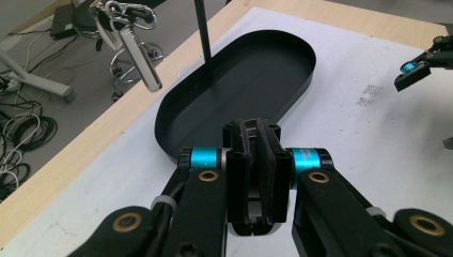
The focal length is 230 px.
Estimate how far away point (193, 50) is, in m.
0.483
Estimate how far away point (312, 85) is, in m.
0.377
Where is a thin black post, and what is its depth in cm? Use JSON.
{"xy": [203, 36], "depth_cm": 32.8}
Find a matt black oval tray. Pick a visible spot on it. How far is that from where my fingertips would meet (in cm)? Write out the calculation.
Where the fingertips would meet: pixel (246, 143), depth ≈ 11.4 cm
Matt black oval tray: pixel (176, 129), depth ≈ 35.4 cm
Forward = object depth − fingertip depth = 35.4 − 11.4 = 24.0 cm
Right of the fingertips ≈ -8.6 cm
Down from the fingertips ≈ -0.7 cm
Straight-line distance = √(forward² + right² + down²) = √(24.0² + (-8.6)² + (-0.7)²) = 25.5 cm
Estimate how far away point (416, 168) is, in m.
0.284
